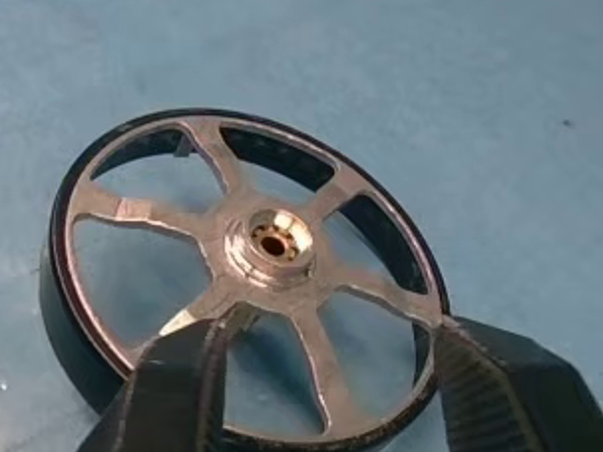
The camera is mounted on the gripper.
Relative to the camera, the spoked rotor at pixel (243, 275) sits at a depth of 14.1 centimeters.
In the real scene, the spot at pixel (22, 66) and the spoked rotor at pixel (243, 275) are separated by 12.7 centimeters, point to point.
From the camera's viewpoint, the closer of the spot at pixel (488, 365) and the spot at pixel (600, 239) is the spot at pixel (488, 365).
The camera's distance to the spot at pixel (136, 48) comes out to 24.0 centimeters.
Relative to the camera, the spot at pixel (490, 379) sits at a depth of 8.2 centimeters.
